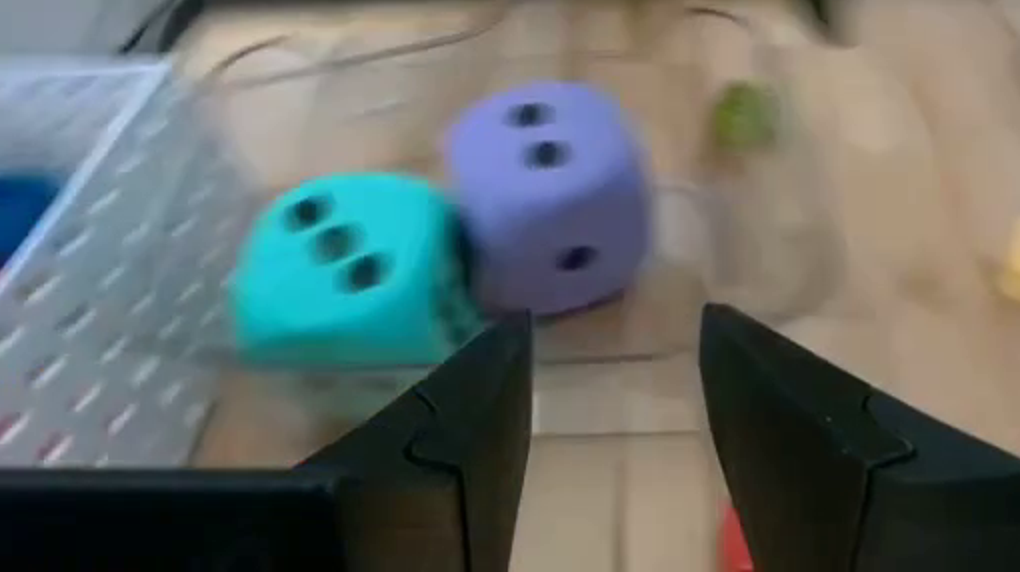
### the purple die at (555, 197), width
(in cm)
The purple die at (555, 197): about 7.9 centimetres.

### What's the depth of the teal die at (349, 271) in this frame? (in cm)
The teal die at (349, 271) sits about 24.4 centimetres away.

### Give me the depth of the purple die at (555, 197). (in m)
Around 0.262 metres.

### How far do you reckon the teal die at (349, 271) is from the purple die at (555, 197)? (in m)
My estimate is 0.084 metres.

